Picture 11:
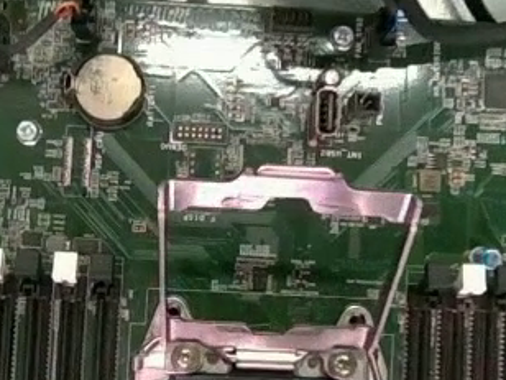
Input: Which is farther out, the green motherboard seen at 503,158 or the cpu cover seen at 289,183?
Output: The green motherboard is farther.
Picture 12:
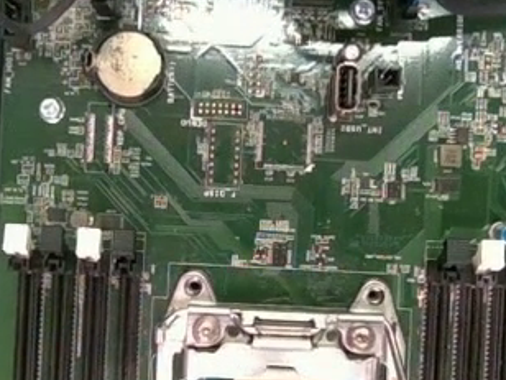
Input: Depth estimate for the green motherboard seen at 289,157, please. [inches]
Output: The green motherboard seen at 289,157 sits about 7.9 inches away.
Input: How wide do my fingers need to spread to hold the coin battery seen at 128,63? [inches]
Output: About 0.8 inches across.
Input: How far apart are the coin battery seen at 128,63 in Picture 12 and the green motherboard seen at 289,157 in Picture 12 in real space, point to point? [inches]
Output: roughly 2.2 inches
